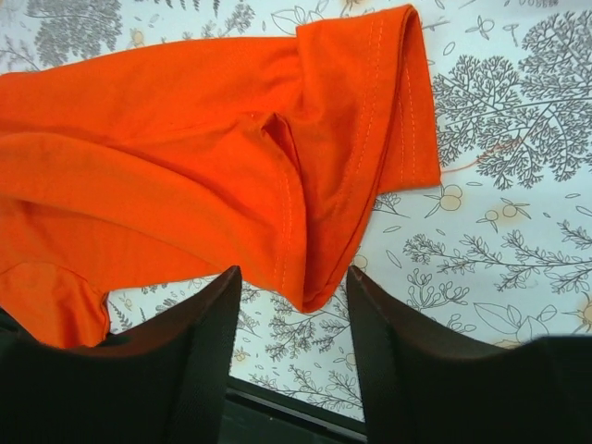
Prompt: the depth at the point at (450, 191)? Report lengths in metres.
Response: About 0.205 metres.

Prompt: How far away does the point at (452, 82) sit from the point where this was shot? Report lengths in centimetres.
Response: About 19.6 centimetres.

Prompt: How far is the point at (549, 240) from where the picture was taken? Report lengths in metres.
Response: About 0.187 metres.

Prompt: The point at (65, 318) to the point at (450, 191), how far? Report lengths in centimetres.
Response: About 38.7 centimetres.

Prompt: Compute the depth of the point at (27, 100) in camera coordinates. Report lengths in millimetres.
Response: About 334 millimetres.

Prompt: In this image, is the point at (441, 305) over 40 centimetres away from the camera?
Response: Nope.

